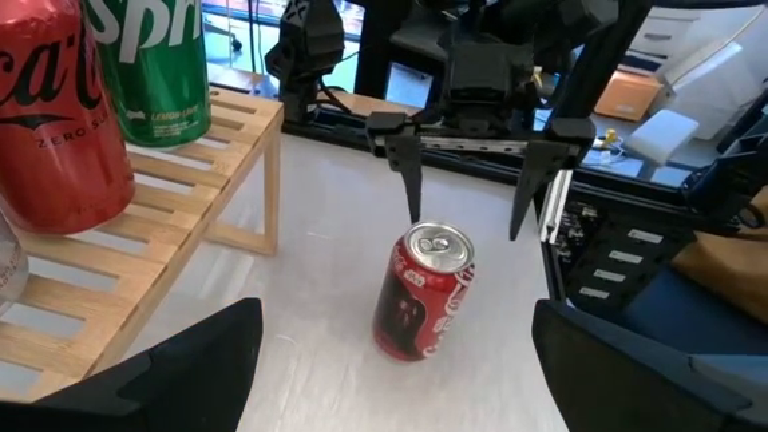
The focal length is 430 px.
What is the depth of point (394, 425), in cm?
34.8
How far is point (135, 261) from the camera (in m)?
0.22
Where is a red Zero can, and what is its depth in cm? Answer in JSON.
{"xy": [430, 268], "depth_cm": 31.1}
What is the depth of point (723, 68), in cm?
239.4
